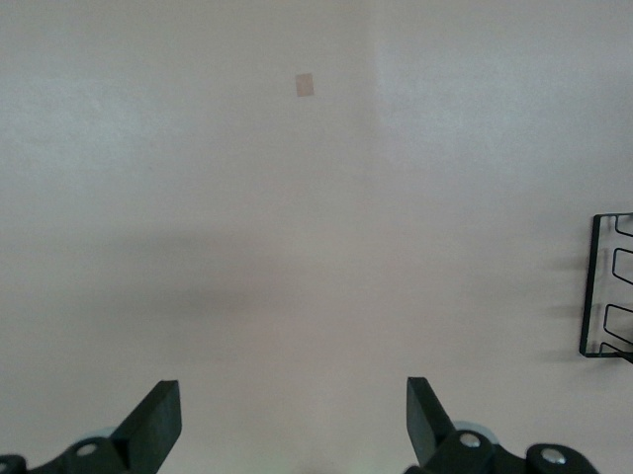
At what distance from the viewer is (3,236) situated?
1.879ft

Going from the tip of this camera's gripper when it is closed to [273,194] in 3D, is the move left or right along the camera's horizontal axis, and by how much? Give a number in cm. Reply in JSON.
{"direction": "left", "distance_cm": 5.7}

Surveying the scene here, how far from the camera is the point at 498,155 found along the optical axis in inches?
21.40

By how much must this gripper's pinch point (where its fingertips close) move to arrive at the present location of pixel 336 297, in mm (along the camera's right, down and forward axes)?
(37, 24, 423)

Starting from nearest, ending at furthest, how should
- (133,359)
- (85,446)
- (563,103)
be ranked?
(85,446), (563,103), (133,359)

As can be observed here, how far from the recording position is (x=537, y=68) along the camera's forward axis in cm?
52.0

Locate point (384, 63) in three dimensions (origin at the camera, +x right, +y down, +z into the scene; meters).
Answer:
(0.088, -0.243, 0.521)

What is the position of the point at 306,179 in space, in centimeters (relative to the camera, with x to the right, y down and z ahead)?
(-1.9, -8.9, 55.3)

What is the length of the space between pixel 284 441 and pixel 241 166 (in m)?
0.46

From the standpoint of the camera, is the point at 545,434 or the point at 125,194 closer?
the point at 125,194

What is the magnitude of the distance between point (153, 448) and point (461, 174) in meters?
0.52

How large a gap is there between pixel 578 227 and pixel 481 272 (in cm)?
15.5

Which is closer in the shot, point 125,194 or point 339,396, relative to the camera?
point 125,194

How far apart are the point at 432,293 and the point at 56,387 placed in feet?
2.05

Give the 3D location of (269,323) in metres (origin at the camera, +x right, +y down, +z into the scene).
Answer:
(-0.078, 0.128, 0.597)

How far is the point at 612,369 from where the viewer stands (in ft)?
1.99

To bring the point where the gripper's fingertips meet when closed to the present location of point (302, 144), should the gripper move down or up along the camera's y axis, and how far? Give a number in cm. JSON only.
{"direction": "up", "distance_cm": 19.9}

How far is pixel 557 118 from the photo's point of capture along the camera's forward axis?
53.3cm

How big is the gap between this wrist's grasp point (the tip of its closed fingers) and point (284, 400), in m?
0.50

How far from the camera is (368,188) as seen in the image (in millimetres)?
554

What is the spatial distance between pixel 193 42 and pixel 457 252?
0.48 m

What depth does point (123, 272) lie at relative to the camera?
22.92 inches

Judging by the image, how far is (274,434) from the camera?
2.085 feet

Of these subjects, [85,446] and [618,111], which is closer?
[85,446]

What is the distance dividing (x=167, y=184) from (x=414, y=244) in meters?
0.37

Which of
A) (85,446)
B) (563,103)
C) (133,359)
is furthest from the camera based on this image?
(133,359)

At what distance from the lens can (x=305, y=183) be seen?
554 millimetres
